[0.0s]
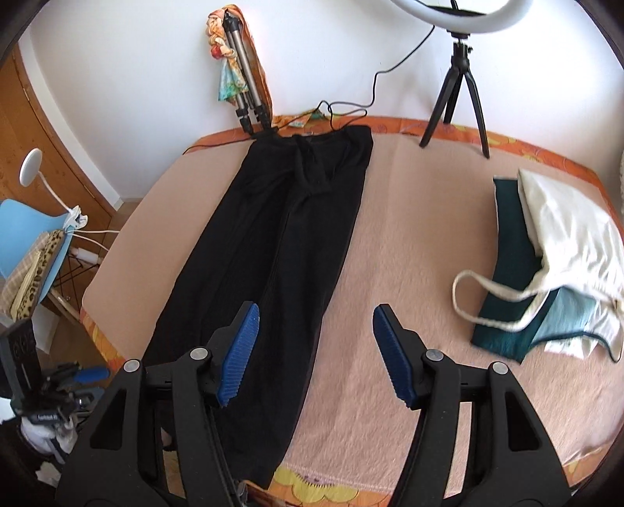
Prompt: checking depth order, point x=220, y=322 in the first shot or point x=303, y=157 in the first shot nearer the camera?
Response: Point x=220, y=322 in the first shot.

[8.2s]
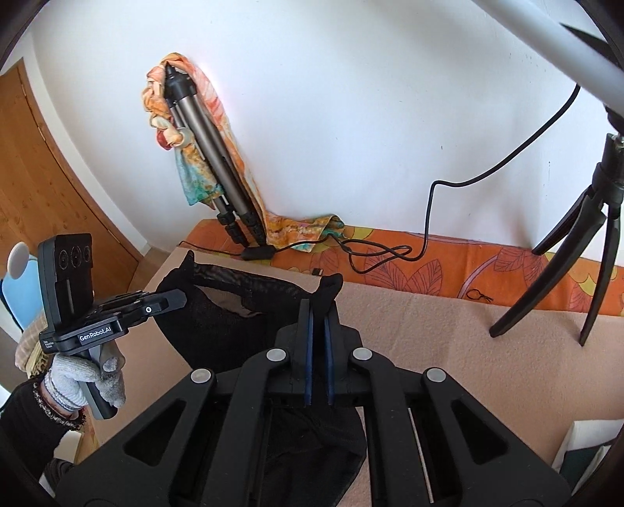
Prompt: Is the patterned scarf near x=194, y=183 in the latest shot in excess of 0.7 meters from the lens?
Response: No.

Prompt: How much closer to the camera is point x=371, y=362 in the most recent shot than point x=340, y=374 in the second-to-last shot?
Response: 0.124 meters.

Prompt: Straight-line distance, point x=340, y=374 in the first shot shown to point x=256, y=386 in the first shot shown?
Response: 0.084 meters.

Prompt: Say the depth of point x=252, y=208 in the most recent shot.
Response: 0.351 meters.

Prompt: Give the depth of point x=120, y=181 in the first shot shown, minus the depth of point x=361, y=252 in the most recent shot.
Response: 0.796 meters.

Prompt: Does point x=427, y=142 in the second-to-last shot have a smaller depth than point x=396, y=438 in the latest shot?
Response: No.

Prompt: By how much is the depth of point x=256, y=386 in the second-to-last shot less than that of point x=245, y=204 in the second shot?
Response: 0.138 meters.

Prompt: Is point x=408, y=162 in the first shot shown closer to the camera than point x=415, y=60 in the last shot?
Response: No.

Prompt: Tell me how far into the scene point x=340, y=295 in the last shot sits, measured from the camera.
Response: 0.283 meters.

